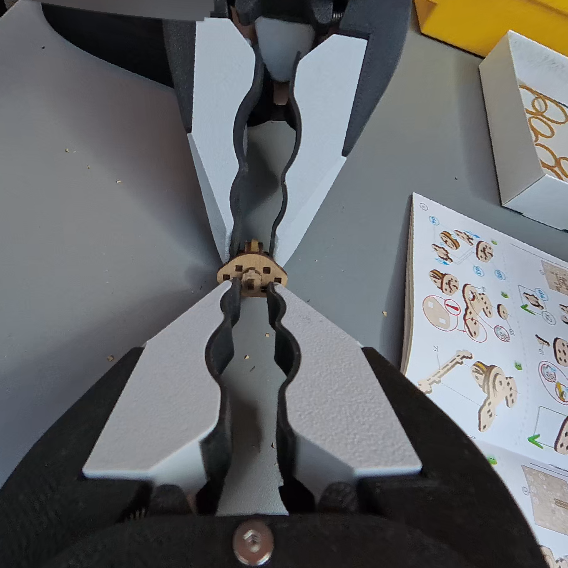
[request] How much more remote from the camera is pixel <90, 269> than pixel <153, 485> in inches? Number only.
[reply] 3.6
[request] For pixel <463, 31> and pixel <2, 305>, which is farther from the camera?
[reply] pixel <463, 31>
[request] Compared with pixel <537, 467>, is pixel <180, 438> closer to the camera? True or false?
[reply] True
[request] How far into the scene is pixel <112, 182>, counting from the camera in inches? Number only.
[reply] 6.9
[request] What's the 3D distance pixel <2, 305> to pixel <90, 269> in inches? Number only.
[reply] 1.5
